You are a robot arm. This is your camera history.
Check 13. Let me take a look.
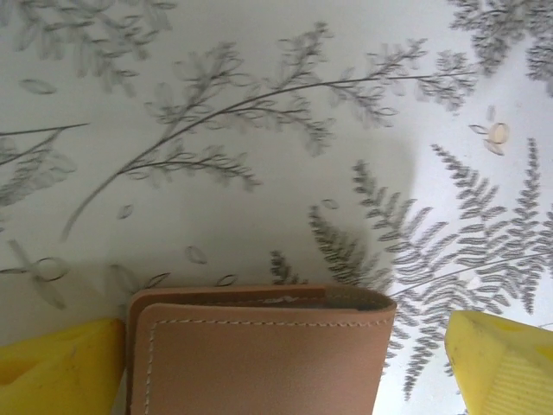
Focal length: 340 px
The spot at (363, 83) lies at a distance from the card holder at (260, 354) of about 8 centimeters.
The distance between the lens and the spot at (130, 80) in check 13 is 8 centimeters.
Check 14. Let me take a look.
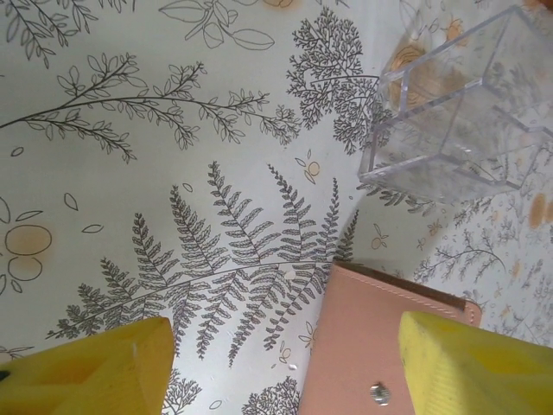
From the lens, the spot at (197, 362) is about 16 centimeters away.
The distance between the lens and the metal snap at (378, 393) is 16 centimeters.
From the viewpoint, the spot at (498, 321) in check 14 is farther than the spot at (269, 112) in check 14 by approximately 20 centimeters.
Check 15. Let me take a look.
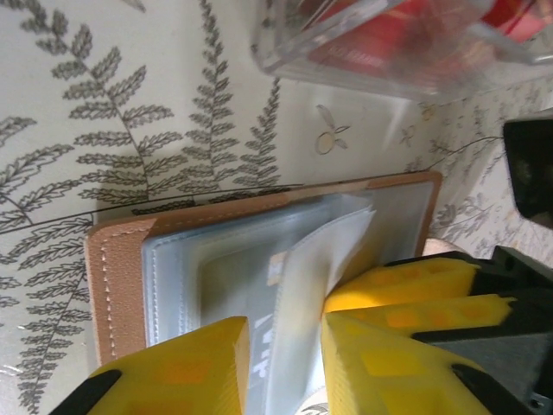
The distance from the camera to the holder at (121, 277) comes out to 8 centimeters.
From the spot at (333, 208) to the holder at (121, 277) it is 7 centimeters.
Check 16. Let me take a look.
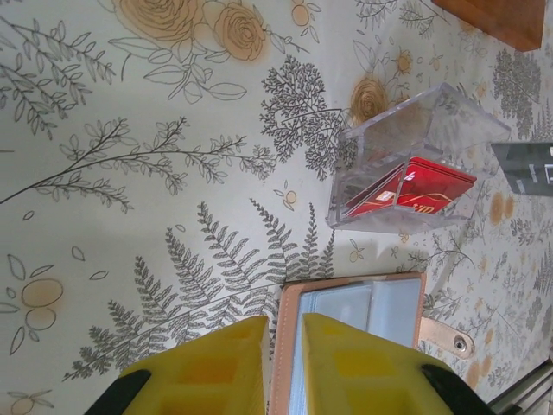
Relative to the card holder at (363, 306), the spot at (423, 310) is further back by 8 centimeters.
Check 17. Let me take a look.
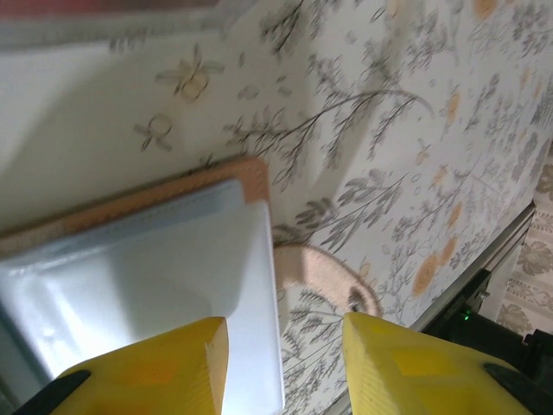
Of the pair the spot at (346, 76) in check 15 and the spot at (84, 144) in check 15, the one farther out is the spot at (346, 76) in check 15.
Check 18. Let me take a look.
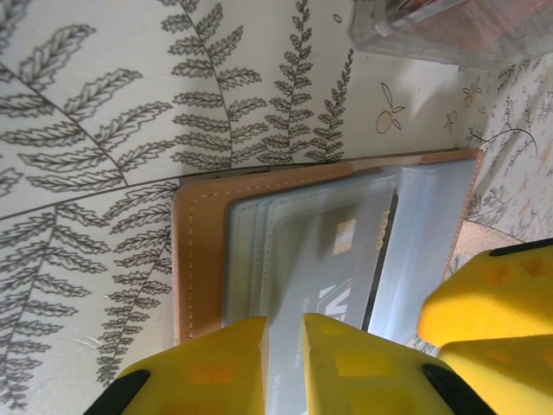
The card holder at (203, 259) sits 8 centimeters from the camera.
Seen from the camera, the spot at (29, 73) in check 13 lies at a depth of 7 centimeters.
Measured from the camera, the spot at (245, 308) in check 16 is 19 centimeters away.
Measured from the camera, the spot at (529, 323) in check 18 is 10 centimeters away.
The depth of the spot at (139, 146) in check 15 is 8 centimeters.
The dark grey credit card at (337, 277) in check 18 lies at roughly 11 centimeters from the camera.
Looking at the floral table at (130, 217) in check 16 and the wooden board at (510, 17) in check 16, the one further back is the wooden board.
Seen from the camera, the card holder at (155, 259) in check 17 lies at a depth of 9 centimeters.
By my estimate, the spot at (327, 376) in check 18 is 6 centimeters from the camera.
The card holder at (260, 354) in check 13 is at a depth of 9 centimeters.
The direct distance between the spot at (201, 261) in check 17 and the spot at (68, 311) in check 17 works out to 3 centimeters.
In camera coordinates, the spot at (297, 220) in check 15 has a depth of 12 centimeters.
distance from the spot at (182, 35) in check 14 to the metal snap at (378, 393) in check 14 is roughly 18 centimeters
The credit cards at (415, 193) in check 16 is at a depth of 22 centimeters.
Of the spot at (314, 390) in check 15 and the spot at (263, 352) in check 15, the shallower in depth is the spot at (263, 352) in check 15.
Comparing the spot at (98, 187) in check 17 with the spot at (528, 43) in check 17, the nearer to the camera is the spot at (98, 187) in check 17.
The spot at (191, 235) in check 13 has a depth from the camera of 9 centimeters.
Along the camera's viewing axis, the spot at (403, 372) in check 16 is 6 centimeters out.
